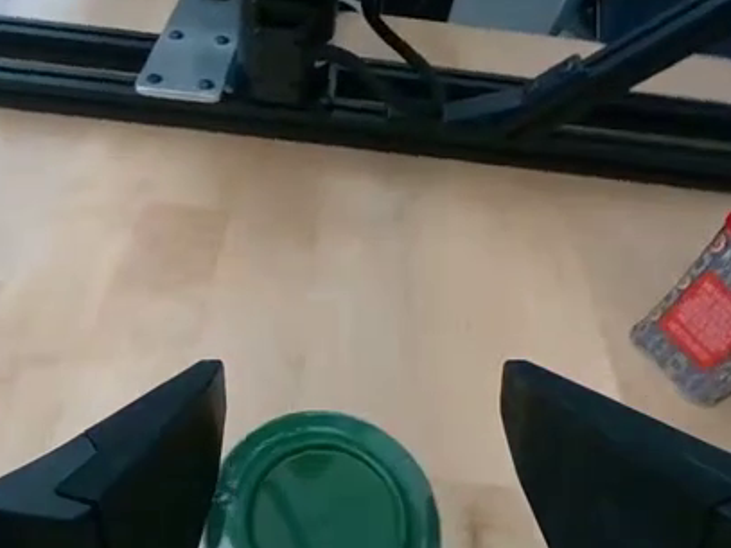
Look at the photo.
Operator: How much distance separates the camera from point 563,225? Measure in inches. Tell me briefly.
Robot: 13.3in or so.
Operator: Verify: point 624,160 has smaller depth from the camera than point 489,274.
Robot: nope
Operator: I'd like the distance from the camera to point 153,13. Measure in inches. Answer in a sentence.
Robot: The depth is 16.7in.
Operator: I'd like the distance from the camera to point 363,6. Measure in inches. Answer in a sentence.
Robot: The depth is 12.9in.
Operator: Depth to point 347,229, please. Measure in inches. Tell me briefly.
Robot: Around 12.2in.
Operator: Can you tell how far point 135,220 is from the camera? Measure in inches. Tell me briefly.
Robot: Close to 11.4in.
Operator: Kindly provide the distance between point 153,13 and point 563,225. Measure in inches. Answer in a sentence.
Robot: The distance is about 12.9in.
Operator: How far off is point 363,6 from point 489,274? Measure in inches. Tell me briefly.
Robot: Just about 6.4in.
